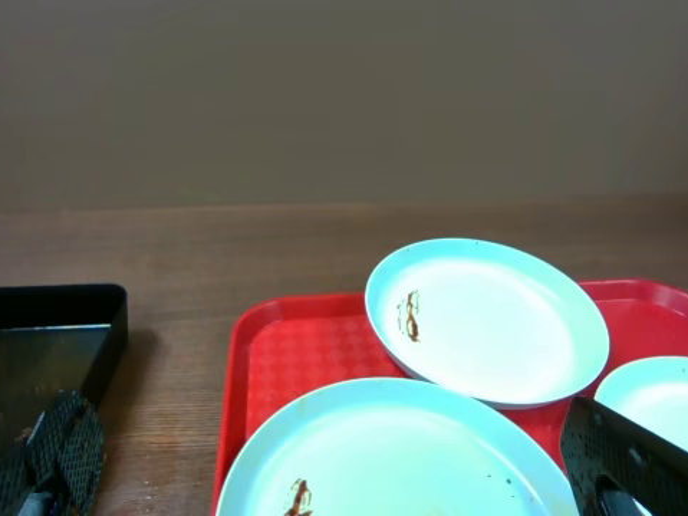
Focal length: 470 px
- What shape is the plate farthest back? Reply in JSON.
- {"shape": "oval"}
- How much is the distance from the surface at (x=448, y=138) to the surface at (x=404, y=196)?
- 9.4 cm
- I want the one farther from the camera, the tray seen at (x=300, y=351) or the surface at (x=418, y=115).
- The surface at (x=418, y=115)
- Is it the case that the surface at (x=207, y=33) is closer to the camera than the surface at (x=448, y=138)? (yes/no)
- Yes
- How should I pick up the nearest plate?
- Grip its rim, avoiding the brown smear.
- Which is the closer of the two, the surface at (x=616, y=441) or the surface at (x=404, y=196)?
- The surface at (x=616, y=441)
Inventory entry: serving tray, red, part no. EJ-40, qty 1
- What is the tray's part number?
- EJ-40
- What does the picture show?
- Pale plates, two of them with brown smears, sit on a red tray on a wooden table, with a black container to the left and dark gripper fingers at the bottom edges.
